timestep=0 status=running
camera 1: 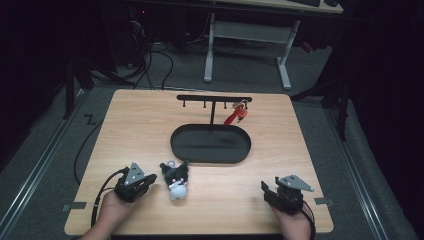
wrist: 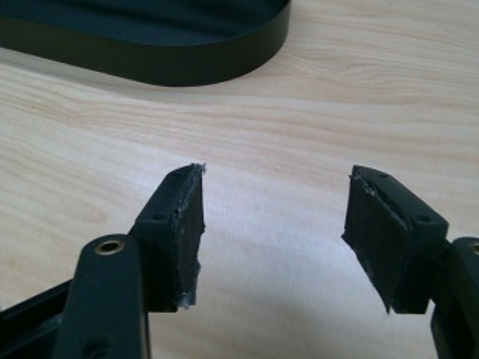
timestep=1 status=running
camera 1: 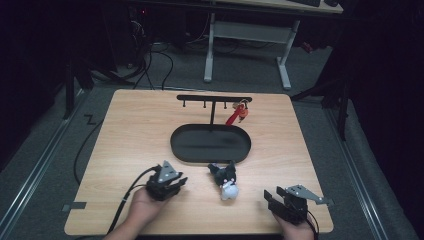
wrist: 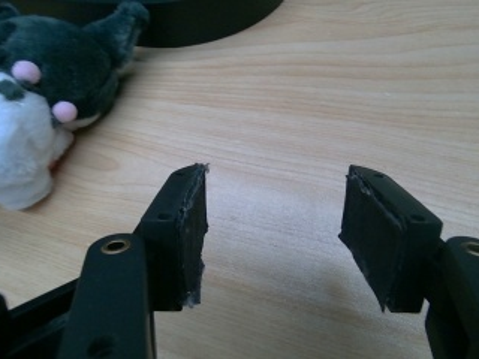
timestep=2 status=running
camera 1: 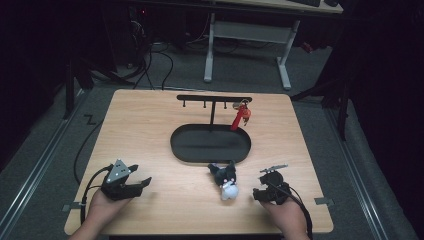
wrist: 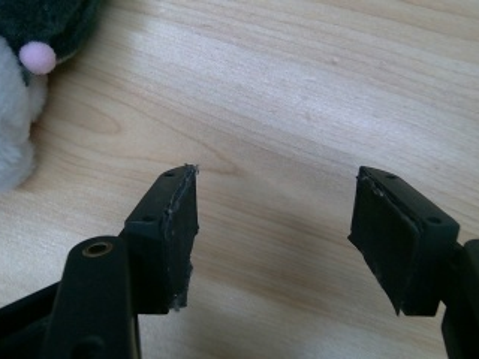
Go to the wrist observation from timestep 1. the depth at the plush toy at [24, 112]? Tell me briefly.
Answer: Roughly 0.138 metres from the viewpoint.
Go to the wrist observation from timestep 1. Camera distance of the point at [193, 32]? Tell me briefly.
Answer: Close to 0.206 metres.
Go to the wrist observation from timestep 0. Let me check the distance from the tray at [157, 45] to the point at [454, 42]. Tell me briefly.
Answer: About 0.216 metres, straight-line.
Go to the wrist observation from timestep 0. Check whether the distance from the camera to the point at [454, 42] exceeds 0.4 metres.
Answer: no
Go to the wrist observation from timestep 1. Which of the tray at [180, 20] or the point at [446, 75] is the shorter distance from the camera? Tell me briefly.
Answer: I'd say the point at [446, 75].
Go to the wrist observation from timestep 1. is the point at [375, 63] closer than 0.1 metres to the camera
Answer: no
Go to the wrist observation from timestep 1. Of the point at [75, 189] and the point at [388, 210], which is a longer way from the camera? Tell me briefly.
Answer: The point at [75, 189] lies farther out.
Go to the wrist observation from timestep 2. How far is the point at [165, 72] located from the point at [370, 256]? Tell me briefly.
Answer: 0.101 metres or so.
